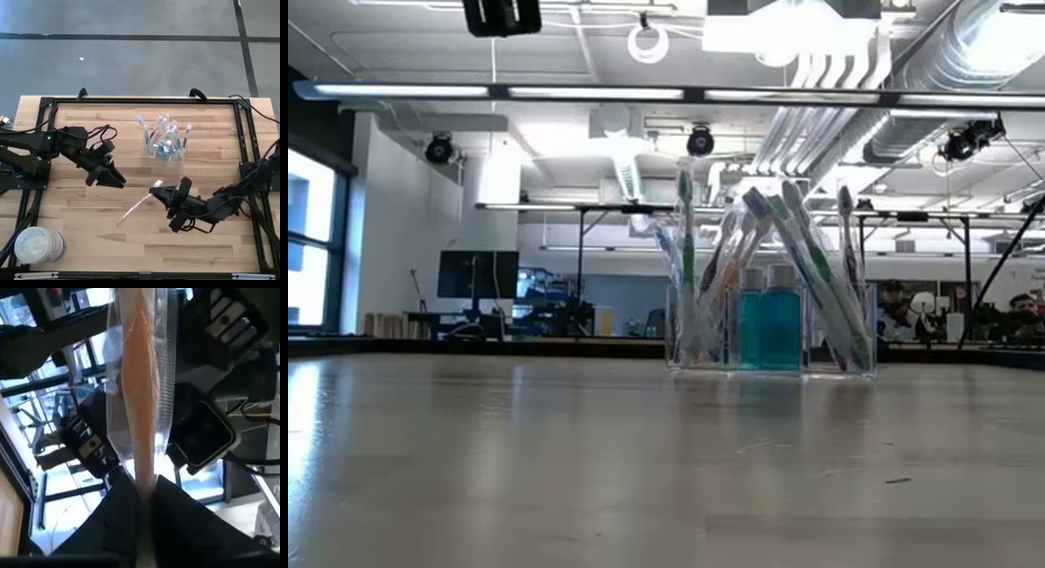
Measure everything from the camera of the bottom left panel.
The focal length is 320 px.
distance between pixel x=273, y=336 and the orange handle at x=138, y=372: 4116 mm
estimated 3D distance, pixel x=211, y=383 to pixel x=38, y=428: 3206 mm
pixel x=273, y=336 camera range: 3776 mm
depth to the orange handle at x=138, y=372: 95 mm
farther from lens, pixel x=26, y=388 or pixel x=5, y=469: Pixel x=26, y=388
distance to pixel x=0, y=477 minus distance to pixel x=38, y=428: -2592 mm
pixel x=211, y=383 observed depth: 235 mm
